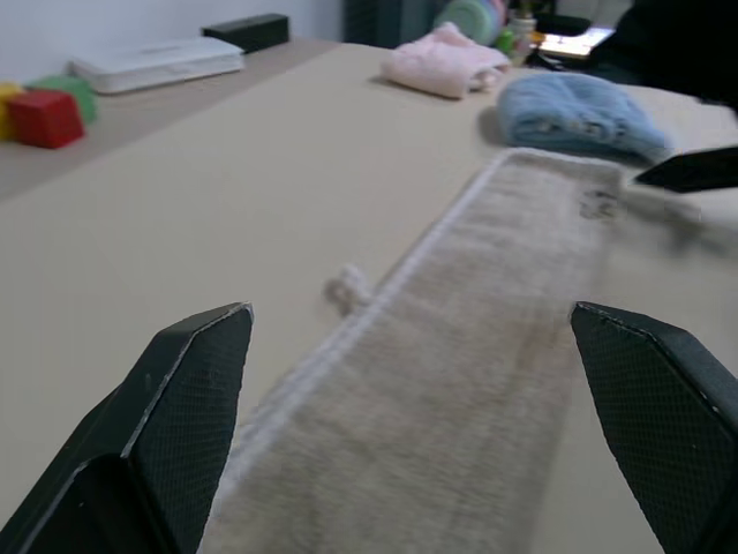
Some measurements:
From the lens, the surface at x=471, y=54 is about 59 centimeters away.
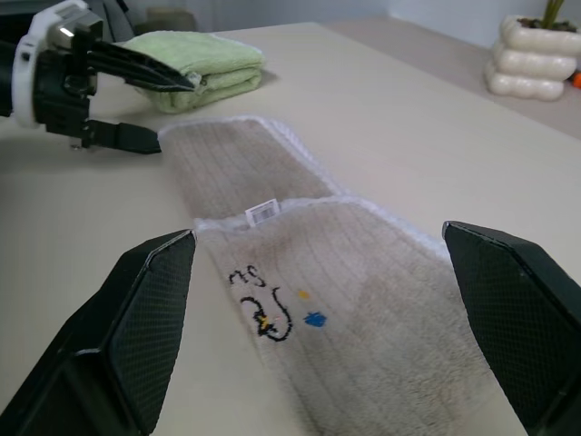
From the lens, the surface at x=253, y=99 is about 43 centimeters away.
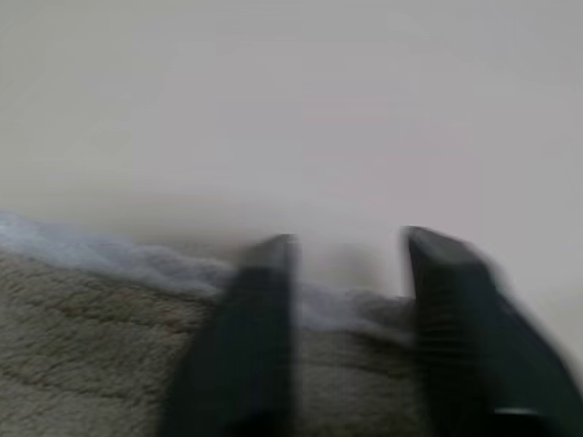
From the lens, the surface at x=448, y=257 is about 8 centimeters away.
